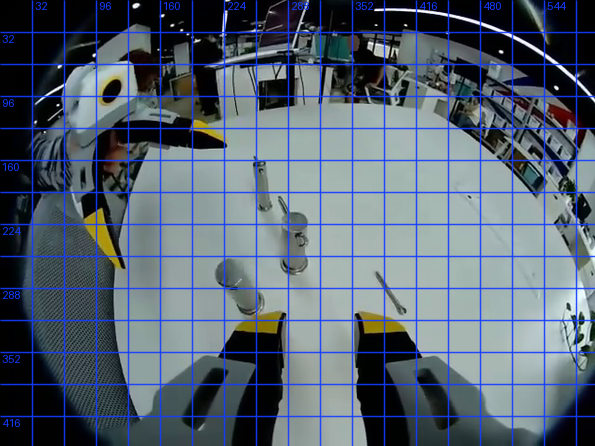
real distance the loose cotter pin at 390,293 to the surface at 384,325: 9.6 cm
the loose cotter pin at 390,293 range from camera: 17.0 cm
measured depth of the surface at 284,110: 45.9 cm
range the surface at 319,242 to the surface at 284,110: 42.5 cm
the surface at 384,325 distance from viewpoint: 8.4 cm
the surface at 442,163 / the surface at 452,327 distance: 36.1 cm
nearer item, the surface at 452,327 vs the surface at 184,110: The surface at 452,327
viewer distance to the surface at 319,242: 20.5 cm
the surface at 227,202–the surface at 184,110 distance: 379.6 cm
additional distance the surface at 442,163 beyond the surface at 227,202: 12.0 cm
